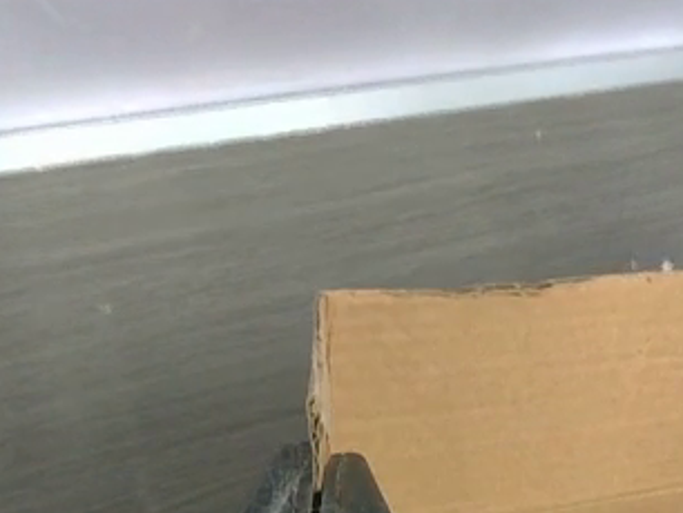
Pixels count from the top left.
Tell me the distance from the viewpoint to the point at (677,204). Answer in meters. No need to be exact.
Maybe 0.48 meters.
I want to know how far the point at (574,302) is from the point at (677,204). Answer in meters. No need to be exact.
About 0.32 meters, straight-line.
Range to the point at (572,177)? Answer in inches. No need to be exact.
Close to 18 inches.
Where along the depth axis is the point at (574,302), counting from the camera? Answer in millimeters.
Estimated at 192 millimeters.
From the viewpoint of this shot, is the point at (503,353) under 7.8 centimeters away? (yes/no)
no
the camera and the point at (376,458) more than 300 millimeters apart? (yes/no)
no
